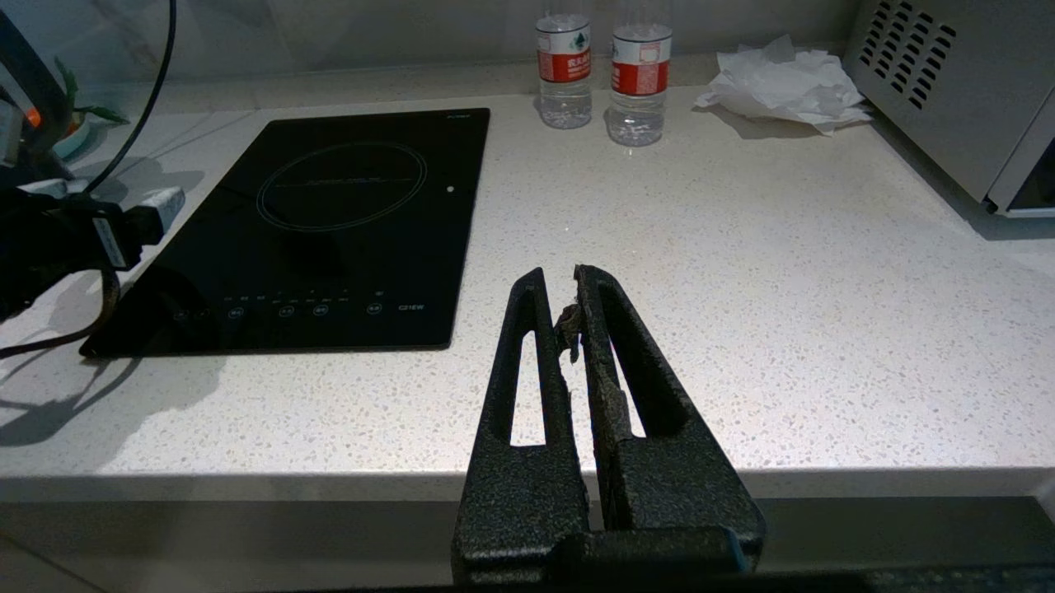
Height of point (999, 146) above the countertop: 7.1 centimetres
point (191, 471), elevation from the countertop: 0.0 centimetres
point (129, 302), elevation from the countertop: 0.0 centimetres
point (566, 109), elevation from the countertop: 2.2 centimetres
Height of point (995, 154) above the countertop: 6.4 centimetres
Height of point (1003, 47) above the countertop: 13.2 centimetres
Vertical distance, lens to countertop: 31.3 centimetres
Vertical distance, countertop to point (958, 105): 7.7 centimetres
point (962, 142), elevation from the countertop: 5.4 centimetres
